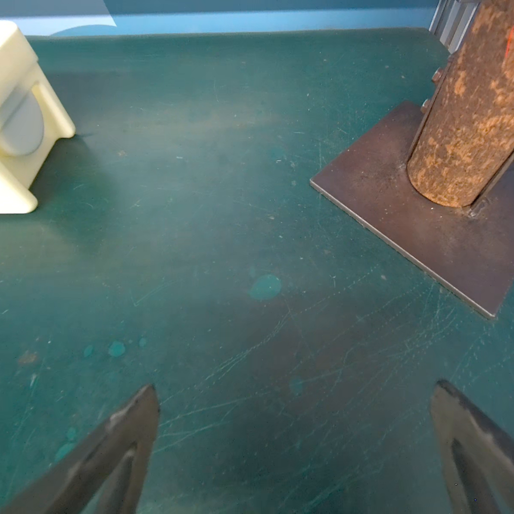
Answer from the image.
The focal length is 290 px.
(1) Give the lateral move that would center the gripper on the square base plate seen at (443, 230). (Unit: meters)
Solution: 0.114 meters right
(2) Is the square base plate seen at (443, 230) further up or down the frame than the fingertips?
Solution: up
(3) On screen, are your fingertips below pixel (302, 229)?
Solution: yes
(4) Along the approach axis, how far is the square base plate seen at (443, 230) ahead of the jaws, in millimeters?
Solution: 133 millimeters
